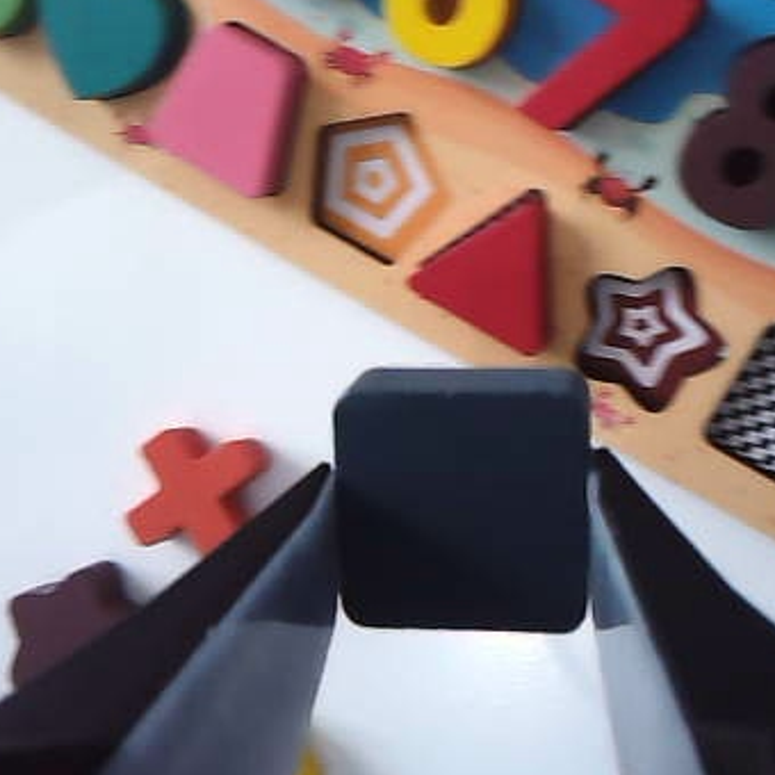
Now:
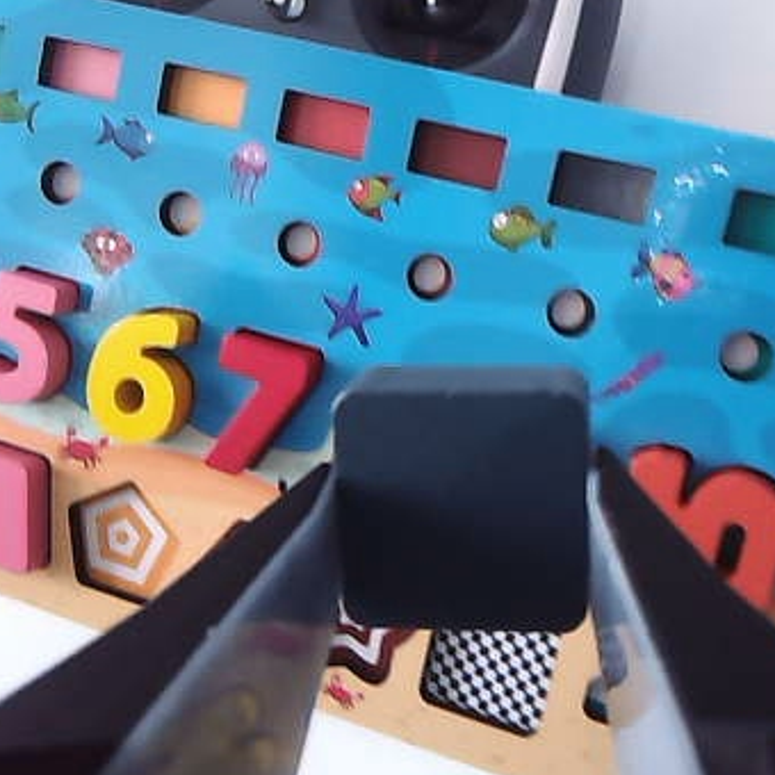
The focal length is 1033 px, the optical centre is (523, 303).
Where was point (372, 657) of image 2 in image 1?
[651, 381]
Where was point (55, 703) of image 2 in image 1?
on the gripper
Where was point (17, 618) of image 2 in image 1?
[224, 250]
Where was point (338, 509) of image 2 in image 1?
on the gripper
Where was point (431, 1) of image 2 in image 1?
out of view
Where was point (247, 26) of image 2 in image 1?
out of view
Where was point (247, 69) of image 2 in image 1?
out of view
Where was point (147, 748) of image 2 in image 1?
on the gripper
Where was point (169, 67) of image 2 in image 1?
out of view
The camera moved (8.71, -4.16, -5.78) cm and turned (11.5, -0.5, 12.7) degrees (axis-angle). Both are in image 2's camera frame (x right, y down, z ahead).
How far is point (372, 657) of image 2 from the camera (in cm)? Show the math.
Match in image 1: (651, 381)
Lens distortion: small
Corrected for the turn = (651, 381) rotated by (-11.5, 0.5, -12.7) degrees = (703, 561)
Shift in x = 703 - 372 = 331 px
Pixels from centre = 703 - 523 = 180 px
Depth = (focal length * move right - pixels from centre * move ahead) / shift = (1033 * 8.71 - 180 * (-5.78)) / 331 = (8997.43 - (-1040.4)) / 331 = 10037.83 / 331 = 30.3 cm
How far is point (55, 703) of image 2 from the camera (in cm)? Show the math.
Match in image 1: it moves with the camera, so can't triangulate
Depth ≈ 6.7 cm
